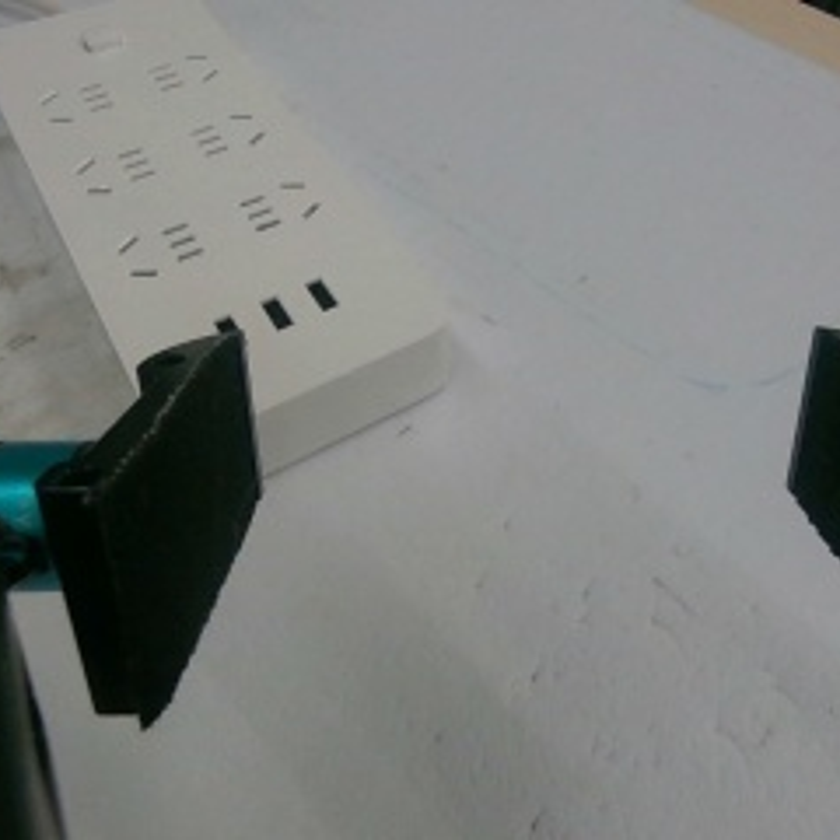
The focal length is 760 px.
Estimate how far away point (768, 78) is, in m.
0.342
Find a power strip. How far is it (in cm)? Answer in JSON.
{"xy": [222, 229], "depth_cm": 23.2}
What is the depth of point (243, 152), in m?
0.253
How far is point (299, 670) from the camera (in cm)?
18.8
